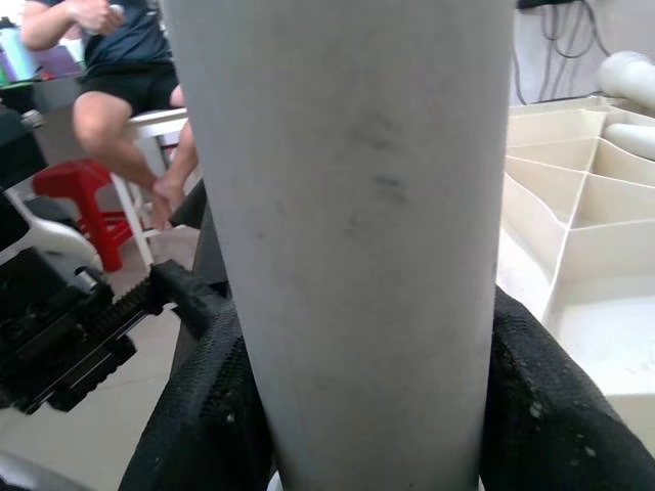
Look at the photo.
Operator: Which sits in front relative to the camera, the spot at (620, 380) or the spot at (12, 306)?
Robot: spot at (12, 306)
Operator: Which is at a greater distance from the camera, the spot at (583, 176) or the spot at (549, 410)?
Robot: spot at (583, 176)
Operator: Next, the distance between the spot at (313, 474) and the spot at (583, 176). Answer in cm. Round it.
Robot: 37
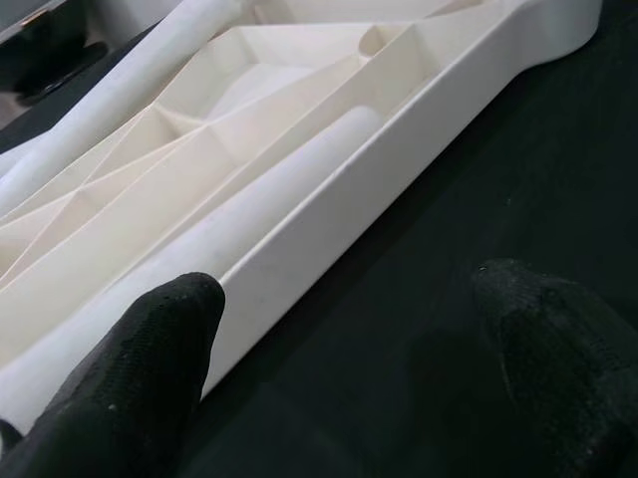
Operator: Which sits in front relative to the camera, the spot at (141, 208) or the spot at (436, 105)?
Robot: spot at (436, 105)
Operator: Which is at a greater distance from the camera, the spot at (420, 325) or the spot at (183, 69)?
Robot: spot at (183, 69)
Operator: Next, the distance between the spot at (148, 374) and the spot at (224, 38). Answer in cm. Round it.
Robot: 32
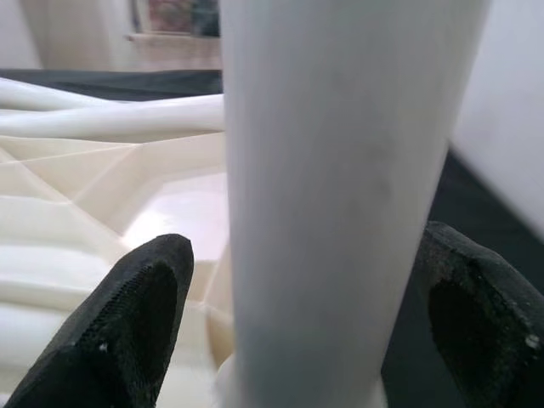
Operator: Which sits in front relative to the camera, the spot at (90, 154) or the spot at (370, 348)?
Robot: spot at (370, 348)
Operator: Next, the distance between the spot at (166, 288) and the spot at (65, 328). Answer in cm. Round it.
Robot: 2
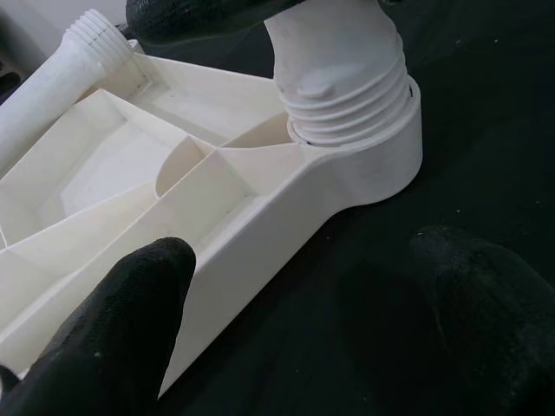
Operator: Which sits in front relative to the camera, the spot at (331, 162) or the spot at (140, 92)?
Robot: spot at (331, 162)
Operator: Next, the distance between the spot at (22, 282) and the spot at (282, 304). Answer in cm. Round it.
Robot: 17
